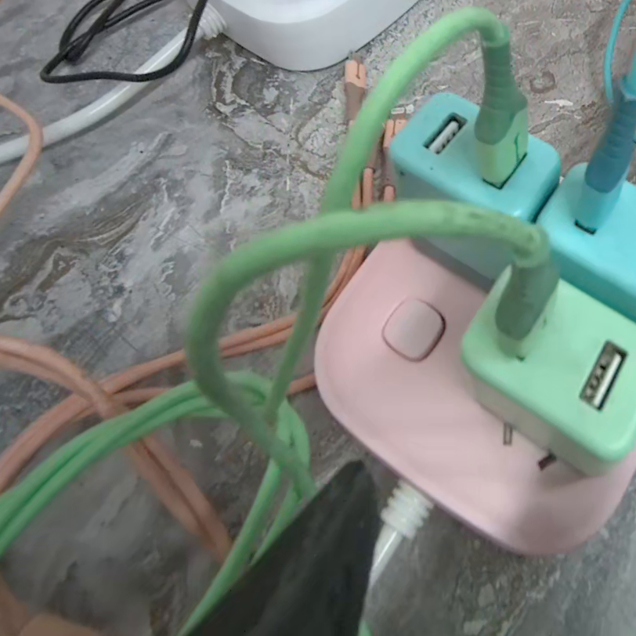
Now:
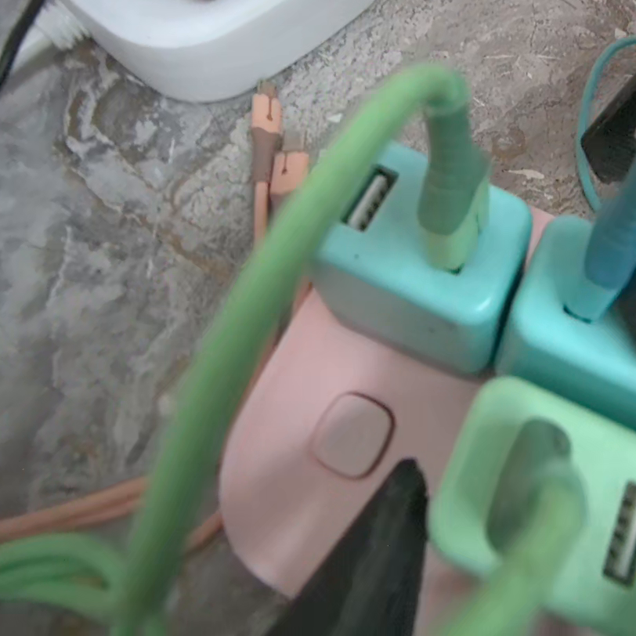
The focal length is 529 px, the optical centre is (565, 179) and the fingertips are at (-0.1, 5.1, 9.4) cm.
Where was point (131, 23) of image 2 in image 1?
[262, 9]
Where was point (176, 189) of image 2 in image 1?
[299, 131]
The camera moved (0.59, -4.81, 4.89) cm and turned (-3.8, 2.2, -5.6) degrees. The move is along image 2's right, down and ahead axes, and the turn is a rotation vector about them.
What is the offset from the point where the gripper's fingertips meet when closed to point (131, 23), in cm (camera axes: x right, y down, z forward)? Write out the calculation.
Same point in image 1: (262, 9)
Lens distortion: small
Corrected for the turn = (262, 9) rotated by (3.8, -2.2, 5.6) degrees = (247, -67)
Disparity in x = 247 − 131 = 116 px
Pixels from centre = 247 − 565 = -318 px
Depth = (focal length × move right − pixels from centre × move ahead) / disparity = (529 × 0.59 − (-318) × 4.89) / 116 = (312.11 − (-1555.02)) / 116 = 1867.13 / 116 = 16.1 cm
Right of the camera ≈ -13.2 cm
Down from the camera ≈ -4.5 cm
From the fingertips = (right, down, depth) − fingertips = (-13.2, -4.5, 16.1) − (-0.1, 5.1, 9.4) = (-13.1, -9.6, 6.7) cm
Is that point where the fingertips would close? no
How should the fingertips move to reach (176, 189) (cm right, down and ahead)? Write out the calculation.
Same point in image 1: (299, 131)
Lens distortion: small
Corrected for the turn = (299, 131) rotated by (3.8, -2.2, 5.6) degrees = (278, 66)
Disparity in y = 66 − 189 = -123 px
Pixels from centre = 66 − 179 = -113 px
Depth = (focal length × move down − pixels from centre × move ahead) / disparity = (529 × (-4.81) − (-113) × 4.89) / (-123) = (-2544.49 − (-552.57)) / (-123) = -1991.92 / (-123) = 16.2 cm
Right of the camera = (x − centre x) × depth / focal length = (176 − 565) × 16.2 / 529 = -11.9 cm
Down from the camera = (y − centre y) × depth / focal length = (189 − 179) × 16.2 / 529 = 0.3 cm
From the fingertips = (right, down, depth) − fingertips = (-11.9, 0.3, 16.2) − (-0.1, 5.1, 9.4) = (-11.8, -4.8, 6.8) cm
Is that point where the fingertips would close? no
